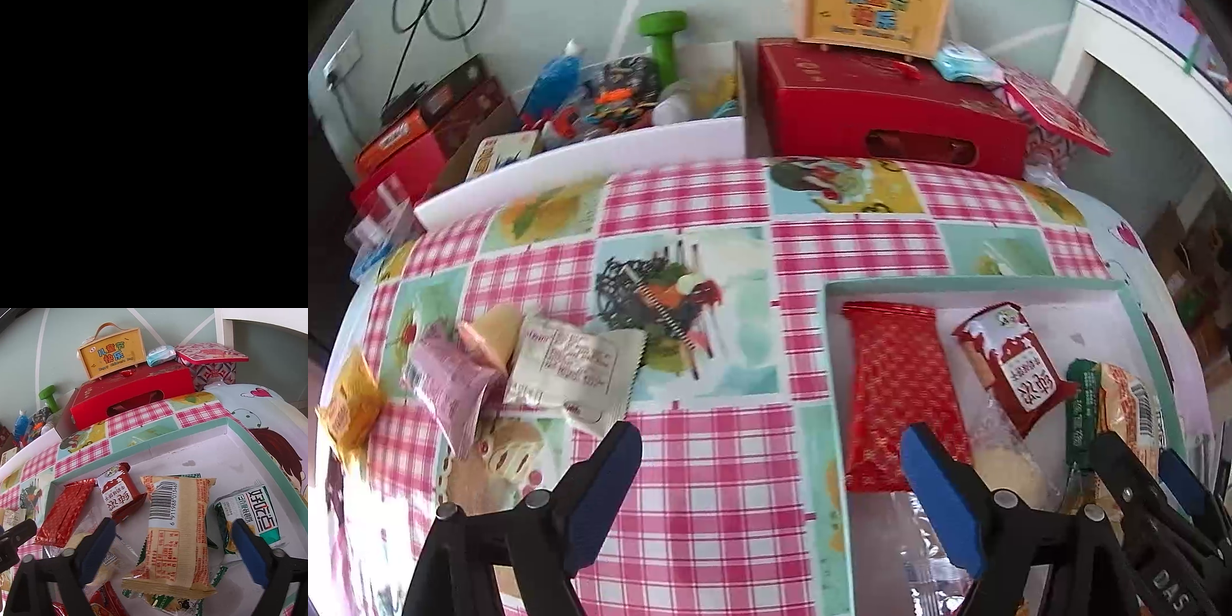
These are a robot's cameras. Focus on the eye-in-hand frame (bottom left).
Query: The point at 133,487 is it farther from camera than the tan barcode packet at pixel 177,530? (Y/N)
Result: Y
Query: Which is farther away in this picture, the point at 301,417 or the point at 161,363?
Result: point at 161,363
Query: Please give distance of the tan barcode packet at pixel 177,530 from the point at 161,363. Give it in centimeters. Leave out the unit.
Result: 50
